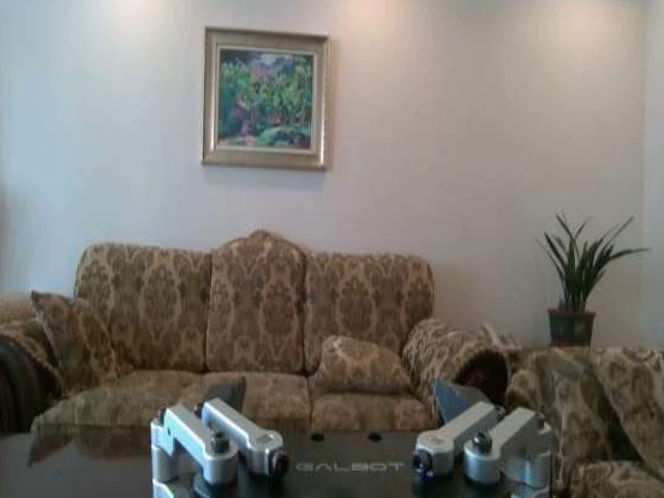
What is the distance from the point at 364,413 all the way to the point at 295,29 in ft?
6.099

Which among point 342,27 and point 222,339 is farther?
point 342,27

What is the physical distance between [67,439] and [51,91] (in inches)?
78.91

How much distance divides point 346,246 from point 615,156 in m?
1.878

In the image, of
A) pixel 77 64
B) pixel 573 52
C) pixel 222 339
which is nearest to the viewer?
pixel 222 339

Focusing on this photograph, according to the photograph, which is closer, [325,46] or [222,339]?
[222,339]

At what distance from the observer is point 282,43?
2492 millimetres

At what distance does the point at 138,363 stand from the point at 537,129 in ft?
8.809

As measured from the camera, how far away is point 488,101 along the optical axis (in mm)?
2625

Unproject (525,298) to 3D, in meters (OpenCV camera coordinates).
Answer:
(1.270, 0.245, 2.611)

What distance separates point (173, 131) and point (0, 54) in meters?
1.119

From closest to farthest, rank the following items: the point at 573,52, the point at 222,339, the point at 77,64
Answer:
the point at 222,339, the point at 77,64, the point at 573,52

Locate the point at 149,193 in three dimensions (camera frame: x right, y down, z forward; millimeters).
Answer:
(-1154, -261, 2420)

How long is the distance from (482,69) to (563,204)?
868 mm

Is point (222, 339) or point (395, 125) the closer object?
point (222, 339)

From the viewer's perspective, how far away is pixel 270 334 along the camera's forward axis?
6.962 ft

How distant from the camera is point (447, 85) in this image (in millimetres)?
2604

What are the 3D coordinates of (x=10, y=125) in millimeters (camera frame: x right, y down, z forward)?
(-2008, -579, 2351)

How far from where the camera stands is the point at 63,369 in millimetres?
1592

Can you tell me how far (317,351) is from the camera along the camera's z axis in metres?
2.127

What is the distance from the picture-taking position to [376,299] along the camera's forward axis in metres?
2.198

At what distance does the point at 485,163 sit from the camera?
8.574 ft

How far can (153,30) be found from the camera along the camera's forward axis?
2.446 metres
